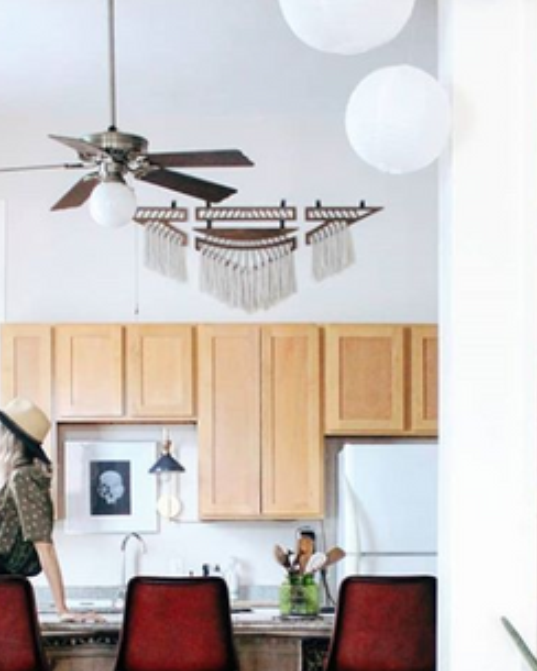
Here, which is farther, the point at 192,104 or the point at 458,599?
the point at 192,104

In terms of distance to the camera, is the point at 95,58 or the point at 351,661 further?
the point at 95,58

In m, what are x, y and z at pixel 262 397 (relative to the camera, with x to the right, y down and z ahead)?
(-0.03, 0.33, 7.89)

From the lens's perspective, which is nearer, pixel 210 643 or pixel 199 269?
pixel 210 643

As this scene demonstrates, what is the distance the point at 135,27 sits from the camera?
6929 mm

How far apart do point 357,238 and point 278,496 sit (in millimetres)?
1535

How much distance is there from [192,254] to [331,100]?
113cm

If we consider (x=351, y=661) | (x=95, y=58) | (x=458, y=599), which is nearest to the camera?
(x=458, y=599)

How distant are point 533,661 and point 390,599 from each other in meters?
1.12

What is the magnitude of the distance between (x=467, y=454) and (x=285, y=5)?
1.21 m

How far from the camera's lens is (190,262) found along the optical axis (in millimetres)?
8208

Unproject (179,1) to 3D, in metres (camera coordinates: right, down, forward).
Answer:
(-0.39, -1.46, 6.54)

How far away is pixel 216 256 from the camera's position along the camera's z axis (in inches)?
322

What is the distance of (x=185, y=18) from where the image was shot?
22.3ft

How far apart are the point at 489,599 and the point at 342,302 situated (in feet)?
15.1

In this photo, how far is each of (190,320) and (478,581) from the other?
4.62 m

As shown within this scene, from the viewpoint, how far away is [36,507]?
5.44 meters

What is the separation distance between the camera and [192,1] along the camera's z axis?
6.54m

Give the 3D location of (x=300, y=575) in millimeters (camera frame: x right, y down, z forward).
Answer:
(129, 973, 5921)

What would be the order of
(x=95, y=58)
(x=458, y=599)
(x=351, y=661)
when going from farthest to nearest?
(x=95, y=58) → (x=351, y=661) → (x=458, y=599)

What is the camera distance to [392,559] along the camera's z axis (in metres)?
7.63

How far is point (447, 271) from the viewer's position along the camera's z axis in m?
3.91

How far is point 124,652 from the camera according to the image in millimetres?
4794
